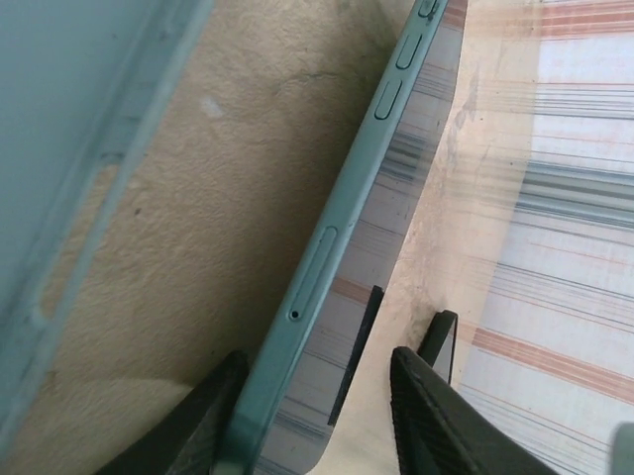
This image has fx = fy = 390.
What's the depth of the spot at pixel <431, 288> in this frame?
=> 24.8 cm
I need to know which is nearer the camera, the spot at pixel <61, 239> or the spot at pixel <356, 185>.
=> the spot at pixel <61, 239>
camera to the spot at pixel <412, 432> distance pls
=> 7.7 cm
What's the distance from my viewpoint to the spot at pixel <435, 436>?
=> 6.5 cm
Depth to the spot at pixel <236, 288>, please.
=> 8.8 cm
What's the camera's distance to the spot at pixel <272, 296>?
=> 10.2 cm
